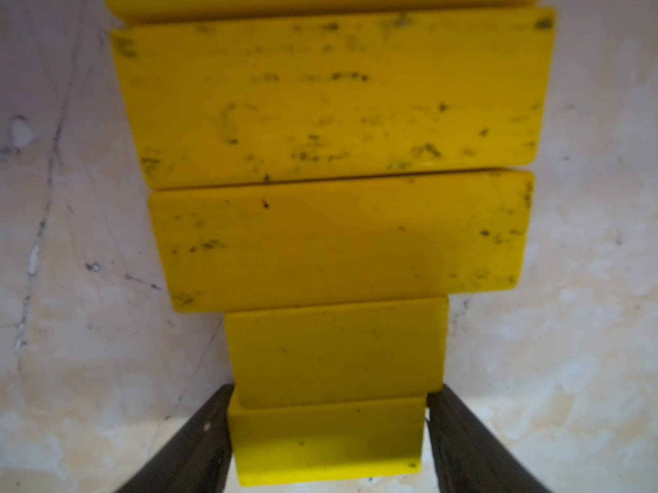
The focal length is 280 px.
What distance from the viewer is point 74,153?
0.237ft

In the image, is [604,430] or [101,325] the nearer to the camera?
[101,325]

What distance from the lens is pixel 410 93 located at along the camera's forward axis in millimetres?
58

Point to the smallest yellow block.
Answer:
(327, 440)

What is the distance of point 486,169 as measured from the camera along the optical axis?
0.215ft

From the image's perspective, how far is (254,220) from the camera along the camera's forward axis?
0.210 ft

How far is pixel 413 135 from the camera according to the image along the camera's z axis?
0.198ft

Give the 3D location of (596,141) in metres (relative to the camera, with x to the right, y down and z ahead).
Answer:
(0.074, -0.027, 0.076)

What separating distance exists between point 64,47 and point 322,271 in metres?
0.08

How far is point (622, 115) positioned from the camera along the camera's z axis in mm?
74

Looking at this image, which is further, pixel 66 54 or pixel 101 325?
pixel 101 325

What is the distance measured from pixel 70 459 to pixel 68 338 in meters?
0.05

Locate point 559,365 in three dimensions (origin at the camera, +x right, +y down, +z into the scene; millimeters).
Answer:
(83, 40, 100)

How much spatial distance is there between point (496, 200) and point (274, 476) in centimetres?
10.0

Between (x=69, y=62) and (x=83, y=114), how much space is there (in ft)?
0.04

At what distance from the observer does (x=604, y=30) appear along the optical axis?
68mm

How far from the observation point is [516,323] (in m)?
0.09

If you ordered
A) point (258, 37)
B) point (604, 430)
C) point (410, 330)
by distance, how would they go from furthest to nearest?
1. point (604, 430)
2. point (410, 330)
3. point (258, 37)
